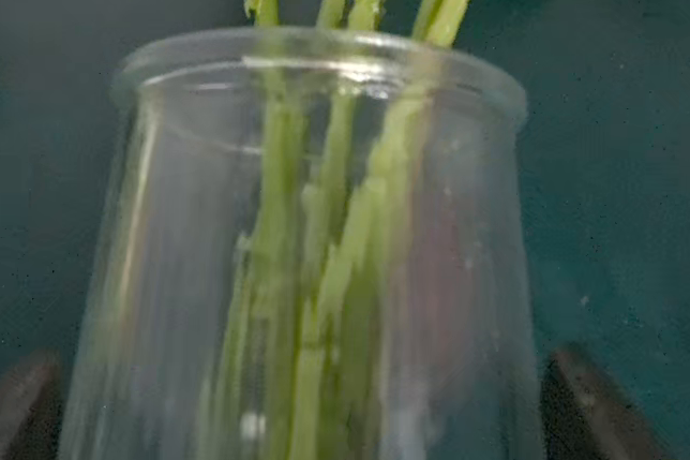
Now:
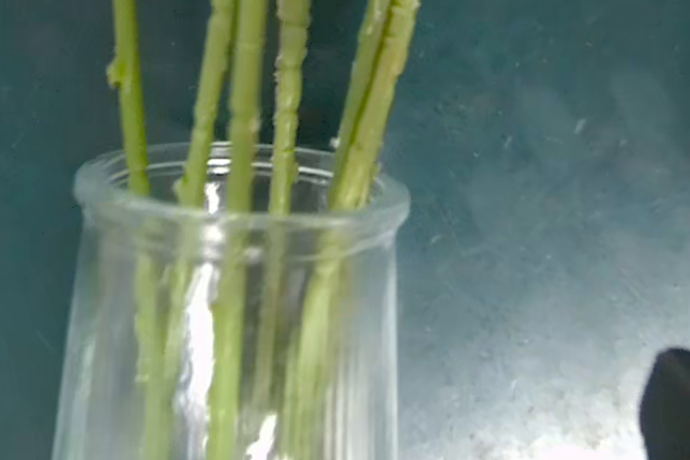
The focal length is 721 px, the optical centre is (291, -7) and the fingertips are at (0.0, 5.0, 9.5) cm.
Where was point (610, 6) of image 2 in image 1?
[605, 196]
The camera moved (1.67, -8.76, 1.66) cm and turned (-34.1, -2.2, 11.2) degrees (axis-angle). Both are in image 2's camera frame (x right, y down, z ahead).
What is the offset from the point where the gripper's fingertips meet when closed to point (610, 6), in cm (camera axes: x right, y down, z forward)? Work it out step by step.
Match in image 1: (605, 196)
Lens distortion: small
Without the rotation = (605, 196) rotated by (34.1, 2.2, -11.2) degrees = (644, -318)
Disparity in y = -318 - 6 = -324 px
Pixels from centre = -318 - (-7) = -311 px
Depth = (focal length × move down - pixels from centre × move ahead) / disparity = (721 × (-8.76) - (-311) × 1.66) / (-324) = (-6315.96 - (-516.26)) / (-324) = -5799.7 / (-324) = 17.9 cm
Right of the camera = (x - centre x) × depth / focal length = (610 - 291) × 17.9 / 721 = 7.9 cm
Down from the camera = (y - centre y) × depth / focal length = (6 - (-7)) × 17.9 / 721 = 0.3 cm
From the fingertips = (right, down, depth) - fingertips = (7.9, 0.3, 17.9) - (0.0, 5.0, 9.5) = (7.9, -4.7, 8.4) cm
Is that point where the fingertips would close? no
